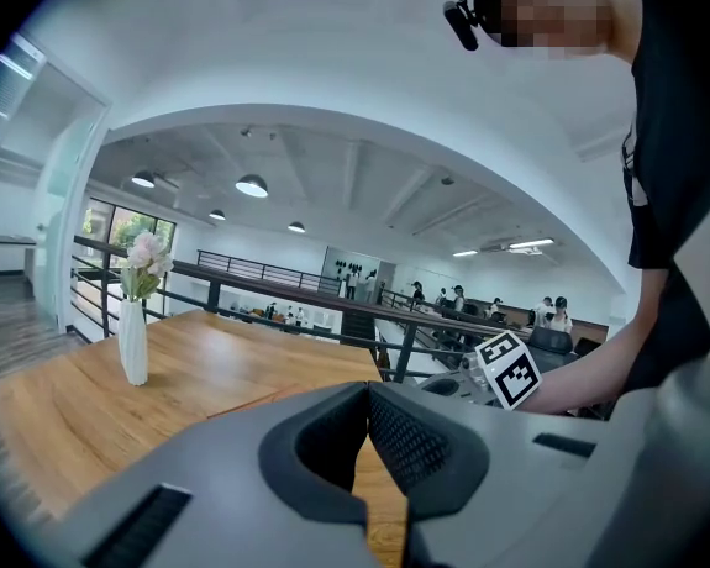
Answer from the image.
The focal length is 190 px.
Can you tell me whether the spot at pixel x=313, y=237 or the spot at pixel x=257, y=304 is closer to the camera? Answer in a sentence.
I'd say the spot at pixel x=257, y=304.
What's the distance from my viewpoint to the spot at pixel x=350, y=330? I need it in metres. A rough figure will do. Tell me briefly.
Roughly 4.7 m from the viewpoint.
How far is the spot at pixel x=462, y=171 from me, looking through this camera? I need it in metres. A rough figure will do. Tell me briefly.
Around 1.3 m.
